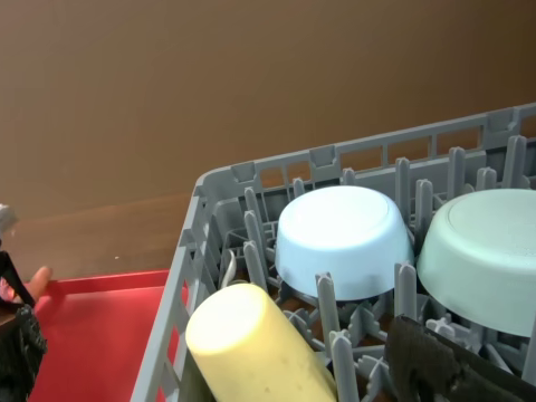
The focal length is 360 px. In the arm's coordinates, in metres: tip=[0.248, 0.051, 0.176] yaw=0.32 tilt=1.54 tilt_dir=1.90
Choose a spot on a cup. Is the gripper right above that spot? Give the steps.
Cup: at (251, 341)
Going straight down, the gripper lands: below the picture
Gap right in the picture ≈ -0.002 m
Gap up in the picture ≈ 0.074 m
Picture right, in the arm's axes = (cos(yaw), sin(yaw)) = (cos(0.32), sin(0.32)) = (0.949, 0.315)
Picture up, in the arm's axes = (-sin(yaw), cos(yaw)) = (-0.315, 0.949)
Move = gap right * picture right + gap up * picture up = -0.002 * (0.949, 0.315) + 0.074 * (-0.315, 0.949) = (-0.025, 0.070) m
New position = tip + move = (0.248, 0.051) + (-0.025, 0.070) = (0.223, 0.121) m
Distance to move = sqrt((-0.025)^2 + 0.070^2) = 0.074 m
Lined up (within 0.02 m)? 0.074 >= 0.02, so no
